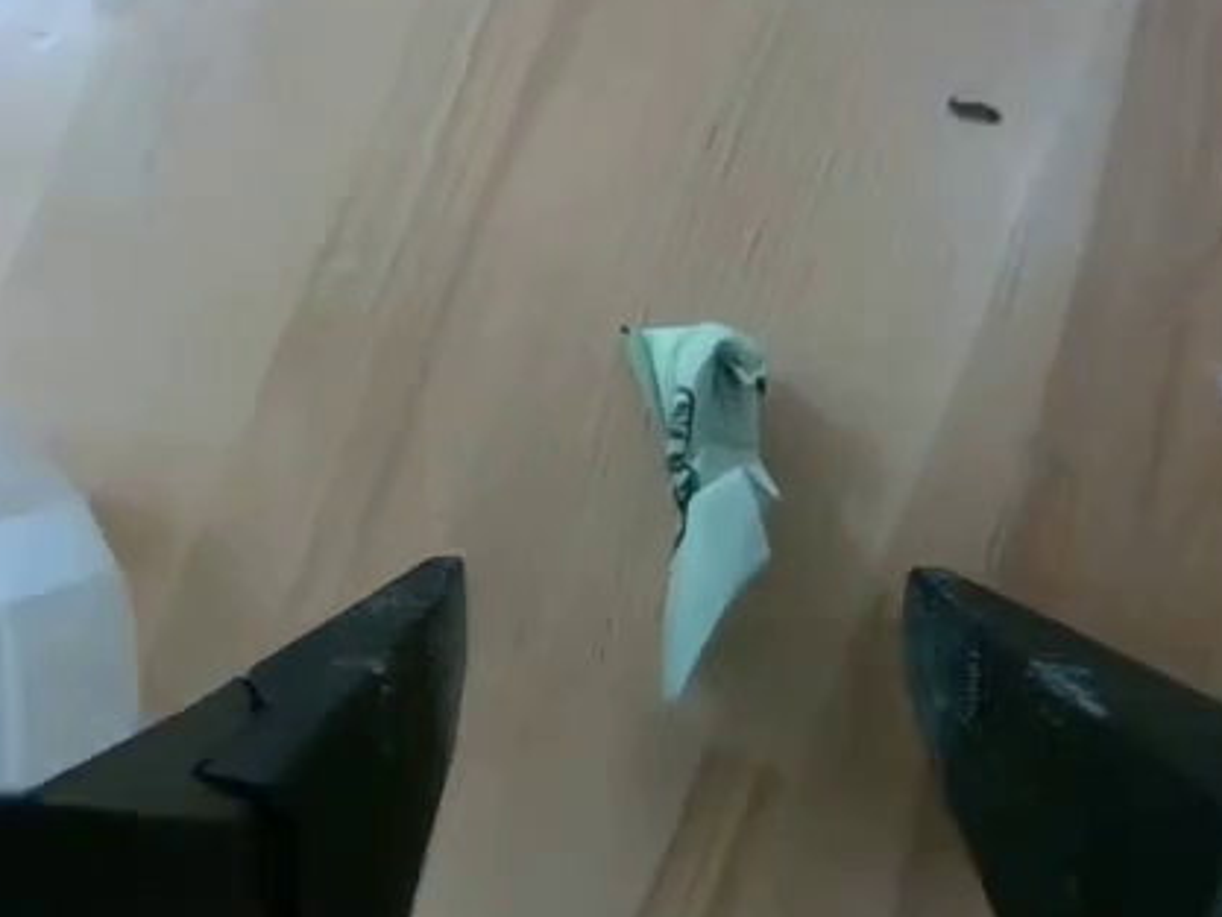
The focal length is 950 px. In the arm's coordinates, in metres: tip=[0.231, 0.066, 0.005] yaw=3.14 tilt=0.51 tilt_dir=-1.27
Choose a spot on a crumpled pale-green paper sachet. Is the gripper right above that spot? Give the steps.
Crumpled pale-green paper sachet: at (710, 487)
Spot straight below the gripper: (706, 614)
Gap right in the image ≈ 0.001 m
Gap up in the image ≈ 0.016 m
Image right, in the arm's axes = (cos(yaw), sin(yaw)) = (cos(3.14), sin(3.14)) = (-1.000, 0.002)
Image up, in the arm's axes = (-sin(yaw), cos(yaw)) = (-0.002, -1.000)
Move = gap right × image right + gap up × image up = 0.001 × (-1.000, 0.002) + 0.016 × (-0.002, -1.000) = (-0.001, -0.016) m
Target = tip + move = (0.231, 0.066) + (-0.001, -0.016) = (0.230, 0.050) m
Distance to move = √((-0.001)² + (-0.016)²) = 0.016 m
Lined up (within 0.02 m)? 0.016 < 0.02, so yes
